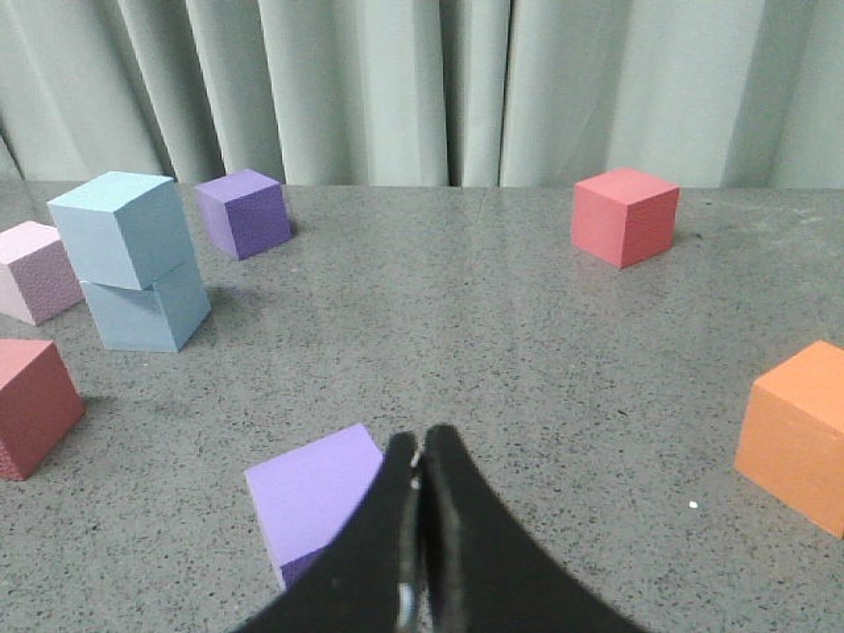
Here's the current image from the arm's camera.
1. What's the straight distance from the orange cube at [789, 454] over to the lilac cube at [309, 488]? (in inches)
9.4 inches
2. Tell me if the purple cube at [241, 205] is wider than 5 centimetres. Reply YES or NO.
YES
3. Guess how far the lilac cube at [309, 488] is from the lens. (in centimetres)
29.4 centimetres
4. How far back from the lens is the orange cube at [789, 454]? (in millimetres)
328 millimetres
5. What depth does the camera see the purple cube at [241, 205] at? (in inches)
23.5 inches
